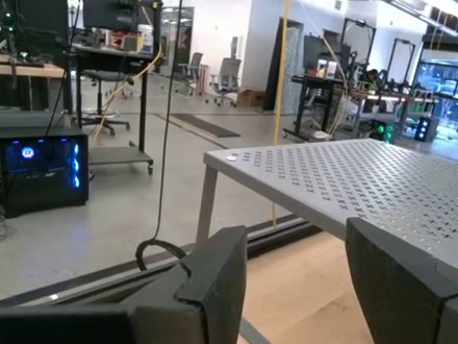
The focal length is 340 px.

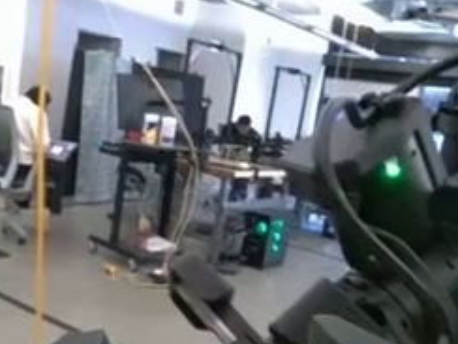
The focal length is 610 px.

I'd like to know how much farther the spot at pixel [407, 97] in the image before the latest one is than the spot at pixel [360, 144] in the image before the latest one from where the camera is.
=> 4.170 m
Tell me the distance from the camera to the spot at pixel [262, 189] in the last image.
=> 5.459 m
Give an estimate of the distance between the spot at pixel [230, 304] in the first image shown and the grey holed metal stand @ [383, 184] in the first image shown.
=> 0.266 m
